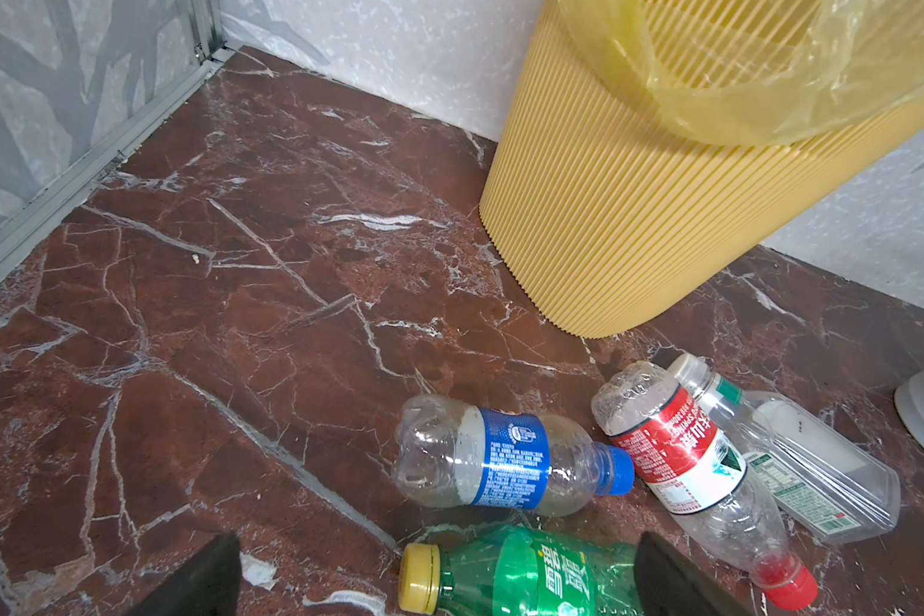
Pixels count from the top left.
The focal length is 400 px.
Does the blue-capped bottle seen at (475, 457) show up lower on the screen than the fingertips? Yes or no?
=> No
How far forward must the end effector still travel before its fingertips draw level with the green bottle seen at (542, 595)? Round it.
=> 0.06 metres
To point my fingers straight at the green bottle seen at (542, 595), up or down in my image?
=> Down
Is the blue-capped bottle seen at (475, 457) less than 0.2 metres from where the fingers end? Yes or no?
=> Yes
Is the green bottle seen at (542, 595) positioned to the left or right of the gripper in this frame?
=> Right
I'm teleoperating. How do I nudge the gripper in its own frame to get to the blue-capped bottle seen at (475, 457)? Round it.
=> Right: 0.02 metres; down: 0.08 metres; forward: 0.11 metres
